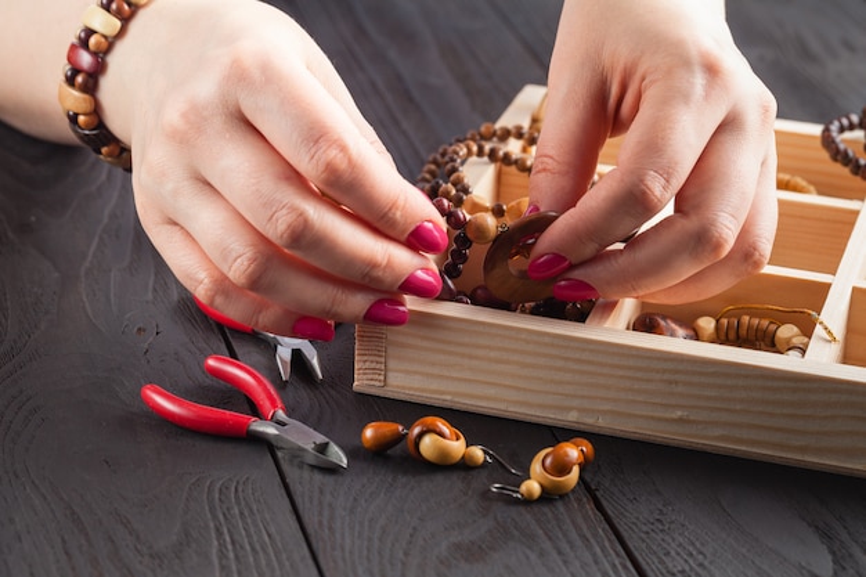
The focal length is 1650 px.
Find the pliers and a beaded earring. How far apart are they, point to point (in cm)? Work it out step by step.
Pliers: at (246, 425), depth ≈ 61.6 cm
Beaded earring: at (738, 328), depth ≈ 67.3 cm
Difference across the image ≈ 19.7 cm
Depth difference = 67.3 - 61.6 = 5.7 cm
Straight-line distance = √(difference across the image² + depth difference²) = √(19.7² + 5.7²) = 20.5 cm
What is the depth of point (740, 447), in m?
0.623
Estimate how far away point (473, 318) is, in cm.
62.9
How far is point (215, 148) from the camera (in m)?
0.590
